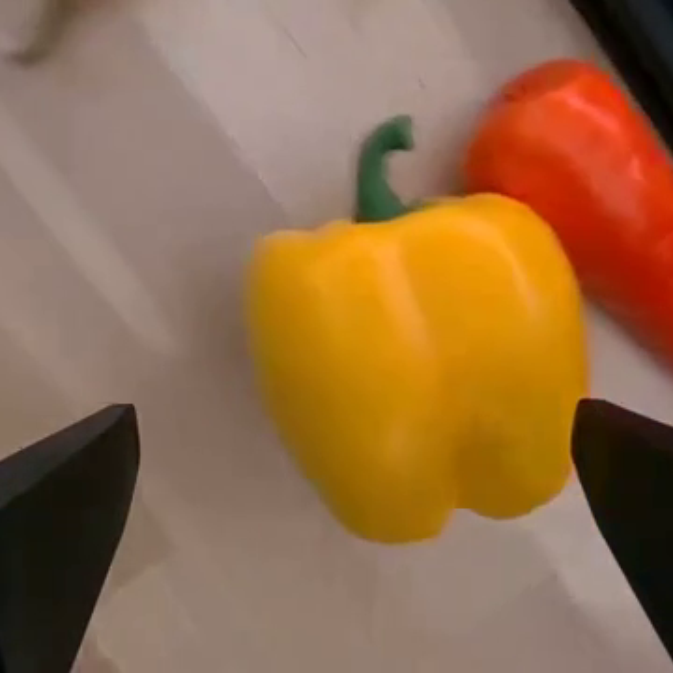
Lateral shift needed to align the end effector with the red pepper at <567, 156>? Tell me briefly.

5.3 cm right, roughly.

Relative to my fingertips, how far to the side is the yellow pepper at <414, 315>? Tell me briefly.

Something like 1.4 cm right.

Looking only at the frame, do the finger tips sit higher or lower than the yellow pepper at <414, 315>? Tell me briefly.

In the frame, the finger tips appear lower than the yellow pepper at <414, 315>.

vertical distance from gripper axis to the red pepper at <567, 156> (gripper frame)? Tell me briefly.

4.7 cm up.

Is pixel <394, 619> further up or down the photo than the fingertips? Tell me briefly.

Pixel <394, 619> is further down in the photo.

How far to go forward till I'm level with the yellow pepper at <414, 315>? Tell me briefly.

The yellow pepper at <414, 315> is 1.7 cm ahead.

